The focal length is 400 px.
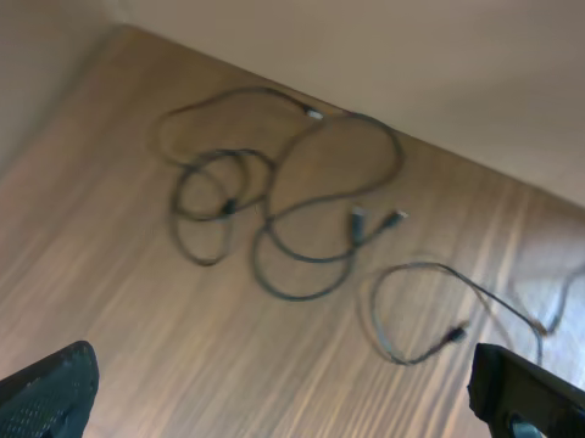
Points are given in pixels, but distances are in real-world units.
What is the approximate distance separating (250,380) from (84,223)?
0.297m

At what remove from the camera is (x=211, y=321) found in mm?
463

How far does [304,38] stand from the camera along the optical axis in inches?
18.02

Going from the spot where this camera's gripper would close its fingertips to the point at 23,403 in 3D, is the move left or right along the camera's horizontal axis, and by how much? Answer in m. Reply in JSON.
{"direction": "left", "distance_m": 0.046}

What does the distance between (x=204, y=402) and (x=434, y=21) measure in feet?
1.476

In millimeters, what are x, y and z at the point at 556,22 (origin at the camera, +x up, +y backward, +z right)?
(151, -301, 202)

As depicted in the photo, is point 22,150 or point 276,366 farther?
point 22,150

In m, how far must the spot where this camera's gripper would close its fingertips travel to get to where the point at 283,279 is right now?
0.379

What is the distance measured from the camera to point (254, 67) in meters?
0.564

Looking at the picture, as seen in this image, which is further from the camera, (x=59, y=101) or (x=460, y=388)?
(x=59, y=101)

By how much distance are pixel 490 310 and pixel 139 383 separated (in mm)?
405

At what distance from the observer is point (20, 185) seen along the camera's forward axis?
0.544 metres

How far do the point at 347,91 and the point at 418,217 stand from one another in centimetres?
18.2

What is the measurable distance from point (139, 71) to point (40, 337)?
0.393 meters

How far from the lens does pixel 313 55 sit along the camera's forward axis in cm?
47.5

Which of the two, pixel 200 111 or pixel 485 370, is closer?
pixel 485 370

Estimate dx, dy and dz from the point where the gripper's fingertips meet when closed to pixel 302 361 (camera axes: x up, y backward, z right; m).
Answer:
(-0.125, -0.345, 0.012)

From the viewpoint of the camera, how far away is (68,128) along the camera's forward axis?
0.568 meters

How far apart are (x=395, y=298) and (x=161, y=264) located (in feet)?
0.936

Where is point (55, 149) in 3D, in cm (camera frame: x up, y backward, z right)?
(10.0, -55.9, -33.9)

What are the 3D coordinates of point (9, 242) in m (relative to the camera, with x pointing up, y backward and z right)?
(-0.031, -0.517, -0.376)

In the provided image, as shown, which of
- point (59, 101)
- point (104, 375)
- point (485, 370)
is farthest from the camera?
point (59, 101)

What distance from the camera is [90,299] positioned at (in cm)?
48.3

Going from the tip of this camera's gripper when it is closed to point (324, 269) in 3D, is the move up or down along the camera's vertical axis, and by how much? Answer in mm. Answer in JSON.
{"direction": "down", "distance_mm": 26}

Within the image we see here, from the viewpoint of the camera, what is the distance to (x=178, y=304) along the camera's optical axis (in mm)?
473

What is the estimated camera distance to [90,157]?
0.550m

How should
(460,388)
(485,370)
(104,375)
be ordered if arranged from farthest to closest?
(104,375)
(460,388)
(485,370)
